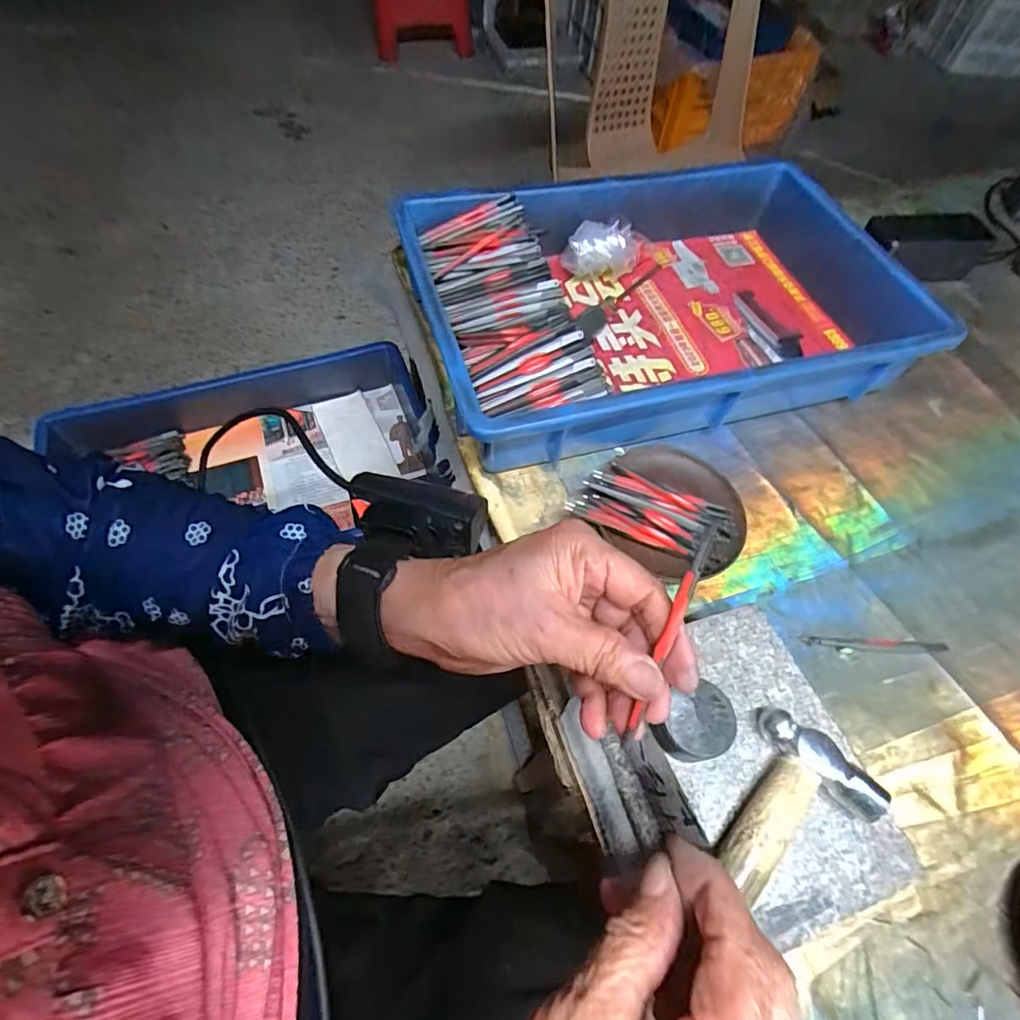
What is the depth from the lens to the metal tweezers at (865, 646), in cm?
36.7
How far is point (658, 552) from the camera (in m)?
0.391
